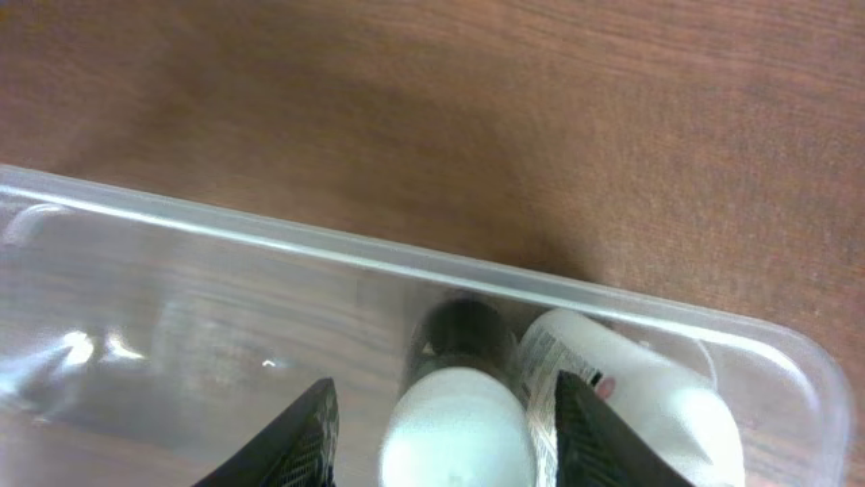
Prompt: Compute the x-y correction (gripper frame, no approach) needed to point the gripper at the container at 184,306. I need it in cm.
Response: The gripper should go 11.6 cm to the left and 4.2 cm down.

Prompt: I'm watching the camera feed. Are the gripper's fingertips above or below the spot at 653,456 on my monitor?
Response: The gripper's fingertips appear above the spot at 653,456 in the 2D image.

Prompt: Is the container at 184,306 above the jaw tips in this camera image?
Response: Yes.

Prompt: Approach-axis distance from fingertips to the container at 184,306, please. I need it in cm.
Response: Approx. 10.3 cm.

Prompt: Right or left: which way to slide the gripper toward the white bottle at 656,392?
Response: Right, I think.

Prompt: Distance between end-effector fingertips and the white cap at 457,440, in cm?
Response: 1.5 cm.

